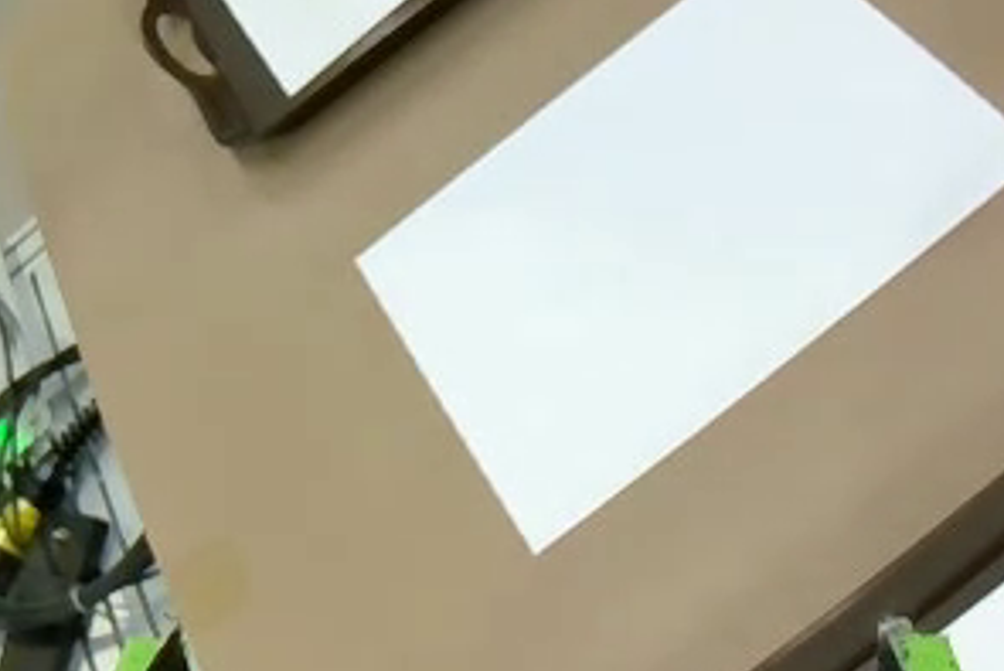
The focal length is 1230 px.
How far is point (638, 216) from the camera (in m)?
0.603
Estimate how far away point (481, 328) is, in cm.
61.2
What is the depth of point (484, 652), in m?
0.534
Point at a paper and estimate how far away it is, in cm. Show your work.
Pixel: (672, 229)
Edge pixels: (447, 408), (911, 39)
Apparent span = sqrt((911 - 447)**2 + (408 - 39)**2) = 593 px
Real span ~ 29.4 cm
Distance = focal length * real span / apparent span = 1230 * 29.4 / 593 = 61.0 cm
